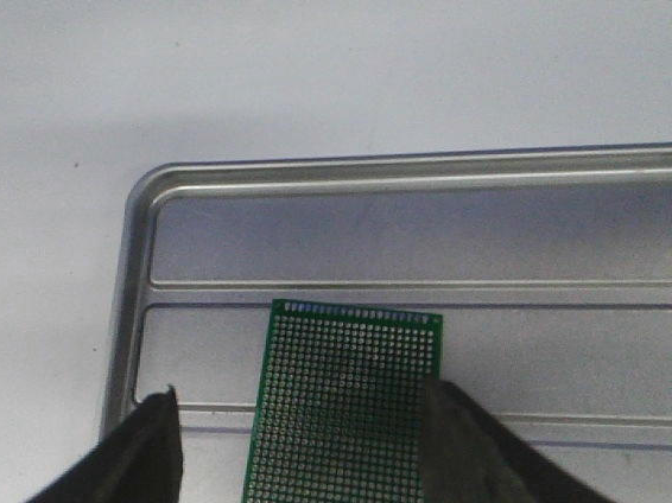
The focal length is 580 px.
**Question:** how far till the fingertips are even with the tray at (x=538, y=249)
**Answer:** Approximately 9.8 cm

**Question:** Measure how far the tray sits above or below the gripper's centerline in the wrist view.
**Answer:** Up: 0.6 cm

**Question:** Where's the tray relative to the claw, left or right?
**Answer:** Right

